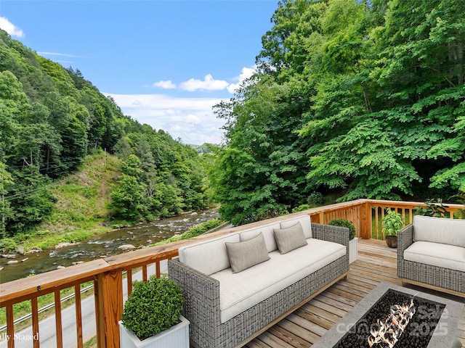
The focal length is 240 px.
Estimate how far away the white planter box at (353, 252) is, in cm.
354.3
